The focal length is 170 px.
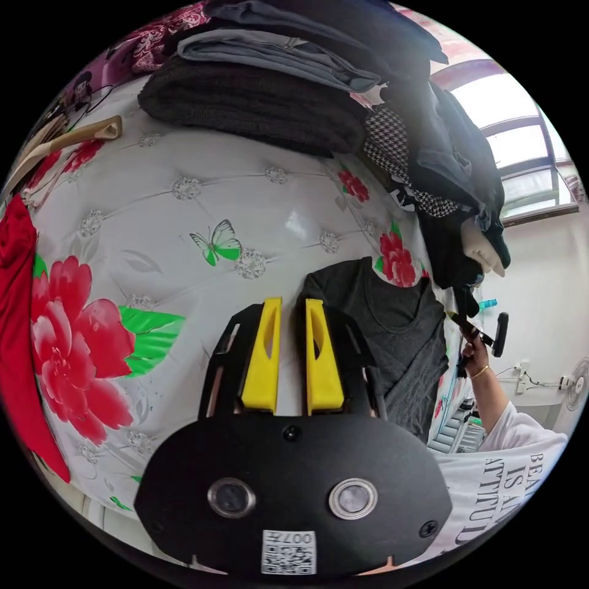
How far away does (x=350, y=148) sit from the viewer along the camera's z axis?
227 mm

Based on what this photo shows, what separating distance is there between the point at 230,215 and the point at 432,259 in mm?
550

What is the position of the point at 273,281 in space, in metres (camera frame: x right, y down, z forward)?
(-0.024, -0.018, 0.184)

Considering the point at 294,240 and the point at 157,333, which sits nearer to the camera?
the point at 157,333

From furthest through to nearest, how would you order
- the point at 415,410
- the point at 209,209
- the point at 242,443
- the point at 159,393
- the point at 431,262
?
the point at 431,262, the point at 415,410, the point at 209,209, the point at 159,393, the point at 242,443

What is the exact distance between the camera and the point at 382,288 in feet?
0.88

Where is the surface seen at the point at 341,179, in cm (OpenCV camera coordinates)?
(8.2, -21.8, 26.6)

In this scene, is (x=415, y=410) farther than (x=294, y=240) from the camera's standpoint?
Yes

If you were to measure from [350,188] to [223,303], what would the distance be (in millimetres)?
295

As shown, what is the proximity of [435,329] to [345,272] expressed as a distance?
0.35 metres

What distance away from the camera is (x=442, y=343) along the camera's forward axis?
0.38m

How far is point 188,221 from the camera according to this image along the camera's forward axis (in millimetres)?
144

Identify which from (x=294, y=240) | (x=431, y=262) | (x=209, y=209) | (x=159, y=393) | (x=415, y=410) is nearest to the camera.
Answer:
(x=159, y=393)

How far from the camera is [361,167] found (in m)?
0.31

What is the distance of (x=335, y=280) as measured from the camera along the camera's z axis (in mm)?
217

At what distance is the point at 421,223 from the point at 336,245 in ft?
1.37

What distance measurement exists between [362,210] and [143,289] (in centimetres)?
34.2

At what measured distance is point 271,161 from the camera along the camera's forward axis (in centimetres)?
19.9

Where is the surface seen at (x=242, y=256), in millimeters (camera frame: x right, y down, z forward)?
(-56, -43, 170)

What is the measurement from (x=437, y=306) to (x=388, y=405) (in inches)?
11.83

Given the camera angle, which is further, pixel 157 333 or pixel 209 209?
pixel 209 209

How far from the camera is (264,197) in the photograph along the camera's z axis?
0.19 m

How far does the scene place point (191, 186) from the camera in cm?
14.5
